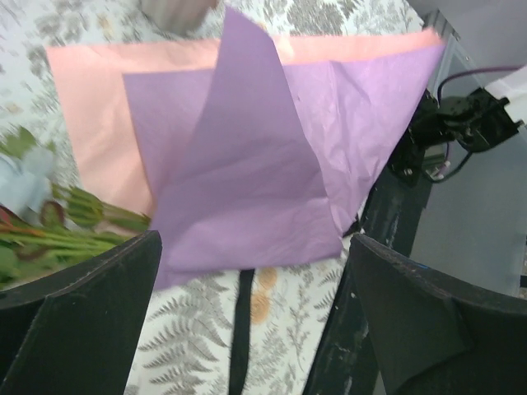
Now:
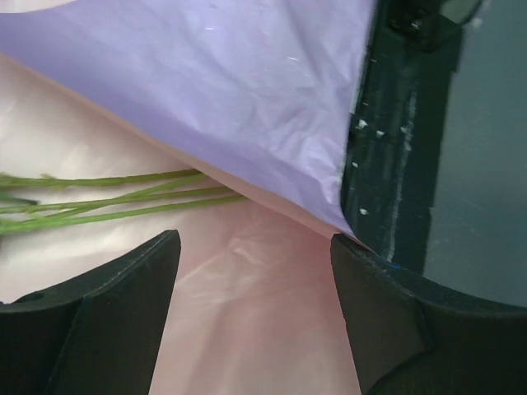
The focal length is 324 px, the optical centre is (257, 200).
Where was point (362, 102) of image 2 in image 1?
[365, 215]
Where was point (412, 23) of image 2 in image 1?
[404, 170]
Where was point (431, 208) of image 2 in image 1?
hidden
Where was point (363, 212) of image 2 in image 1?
[352, 295]
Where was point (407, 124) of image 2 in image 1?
[390, 238]
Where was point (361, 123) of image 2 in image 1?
[362, 230]
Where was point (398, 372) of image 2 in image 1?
on the gripper
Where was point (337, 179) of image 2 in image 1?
[340, 268]
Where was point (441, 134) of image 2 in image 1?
[410, 250]
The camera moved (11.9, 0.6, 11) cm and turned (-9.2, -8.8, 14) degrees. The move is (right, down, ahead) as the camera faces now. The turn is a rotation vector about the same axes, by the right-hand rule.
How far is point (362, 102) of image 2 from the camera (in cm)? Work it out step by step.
Match in image 1: (365, 215)
Lens distortion: small
With the camera's turn undone = (365, 215) rotated by (9.2, 8.8, -14) degrees = (419, 127)
Disparity in x = 419 − 362 = 57 px
Pixels from centre = 419 − 257 = 162 px
Depth = (focal length × move right − pixels from centre × move ahead) ÷ disparity = (324 × 11.9 − 162 × 11) ÷ 57 = (3855.6 − 1782) ÷ 57 = 2073.6 ÷ 57 = 36.4 cm
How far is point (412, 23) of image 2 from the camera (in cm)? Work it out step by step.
Match in image 1: (404, 170)
Lens distortion: small
With the camera's turn undone = (404, 170) rotated by (9.2, 8.8, -14) degrees = (456, 65)
Disparity in x = 456 − 412 = 44 px
Pixels from centre = 456 − 257 = 199 px
Depth = (focal length × move right − pixels from centre × move ahead) ÷ disparity = (324 × 11.9 − 199 × 11) ÷ 44 = (3855.6 − 2189) ÷ 44 = 1666.6 ÷ 44 = 37.9 cm
